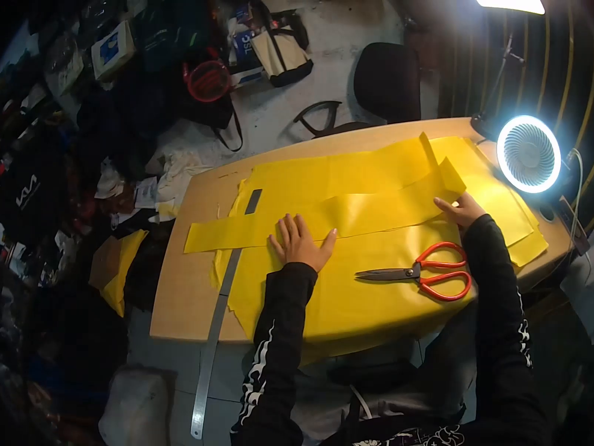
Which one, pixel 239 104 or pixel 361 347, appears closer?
pixel 361 347

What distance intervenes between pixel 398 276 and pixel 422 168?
26.6cm

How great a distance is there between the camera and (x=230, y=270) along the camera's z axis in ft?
1.567

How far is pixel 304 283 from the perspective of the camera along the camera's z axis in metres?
0.374

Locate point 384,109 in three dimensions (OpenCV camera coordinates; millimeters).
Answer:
(451, -599, 1029)

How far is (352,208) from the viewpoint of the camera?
18.97 inches

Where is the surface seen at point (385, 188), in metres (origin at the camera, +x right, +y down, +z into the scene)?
(0.197, -0.079, 0.477)

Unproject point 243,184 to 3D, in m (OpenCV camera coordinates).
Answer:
(-0.155, -0.111, 0.647)

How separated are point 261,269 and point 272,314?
0.121m

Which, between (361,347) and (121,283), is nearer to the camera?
(361,347)

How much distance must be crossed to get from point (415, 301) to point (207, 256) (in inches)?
18.13

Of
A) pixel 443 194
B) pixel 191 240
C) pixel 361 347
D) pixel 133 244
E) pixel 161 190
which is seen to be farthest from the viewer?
pixel 161 190

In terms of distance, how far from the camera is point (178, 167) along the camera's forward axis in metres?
1.394

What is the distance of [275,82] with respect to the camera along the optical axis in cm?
91.7

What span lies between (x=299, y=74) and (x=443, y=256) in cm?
105.7

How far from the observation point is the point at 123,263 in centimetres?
105.1

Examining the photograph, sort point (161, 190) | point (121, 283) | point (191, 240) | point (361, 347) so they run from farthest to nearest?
point (161, 190) > point (121, 283) > point (191, 240) > point (361, 347)

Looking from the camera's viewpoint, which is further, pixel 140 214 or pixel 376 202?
pixel 140 214

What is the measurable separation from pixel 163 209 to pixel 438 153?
4.991 feet

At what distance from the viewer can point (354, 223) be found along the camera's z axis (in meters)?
0.460

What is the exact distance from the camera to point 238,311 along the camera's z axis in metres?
0.411

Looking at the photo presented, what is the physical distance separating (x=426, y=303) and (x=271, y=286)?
0.276 m

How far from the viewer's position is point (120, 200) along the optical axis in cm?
138.0
